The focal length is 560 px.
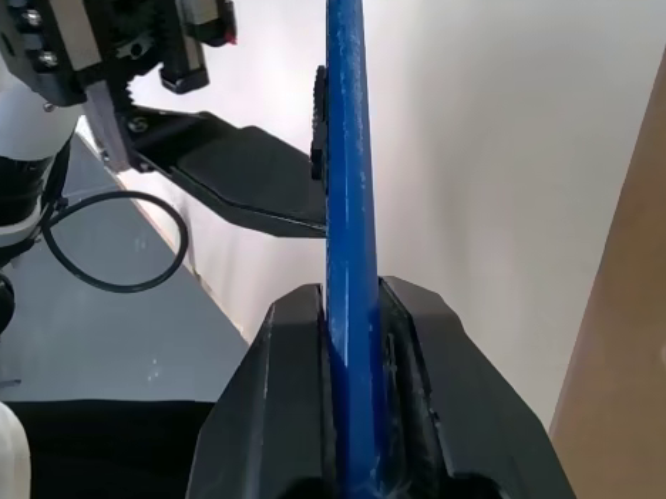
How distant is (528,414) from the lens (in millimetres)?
64

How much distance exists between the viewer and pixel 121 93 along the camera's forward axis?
0.14 meters

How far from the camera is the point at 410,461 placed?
0.06 meters

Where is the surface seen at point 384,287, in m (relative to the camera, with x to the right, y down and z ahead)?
(0.008, 0.006, 0.085)

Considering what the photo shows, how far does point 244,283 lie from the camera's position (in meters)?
0.34

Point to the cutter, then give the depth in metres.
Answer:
(352, 181), 0.088 metres

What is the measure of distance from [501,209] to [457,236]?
0.86 inches

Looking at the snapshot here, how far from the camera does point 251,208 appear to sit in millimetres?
139

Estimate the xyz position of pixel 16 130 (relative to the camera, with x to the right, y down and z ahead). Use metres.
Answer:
(-0.134, -0.050, 0.233)

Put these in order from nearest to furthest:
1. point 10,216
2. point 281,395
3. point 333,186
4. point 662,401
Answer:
point 281,395 < point 333,186 < point 662,401 < point 10,216

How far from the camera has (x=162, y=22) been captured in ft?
0.47

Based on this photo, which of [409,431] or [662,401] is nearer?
[409,431]

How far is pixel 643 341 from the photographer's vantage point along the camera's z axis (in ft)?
0.43

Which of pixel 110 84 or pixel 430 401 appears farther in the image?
pixel 110 84

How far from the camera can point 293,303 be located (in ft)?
0.26

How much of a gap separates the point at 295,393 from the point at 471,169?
0.611ft

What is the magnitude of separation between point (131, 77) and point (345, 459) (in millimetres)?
120

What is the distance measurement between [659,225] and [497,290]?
8.8 cm
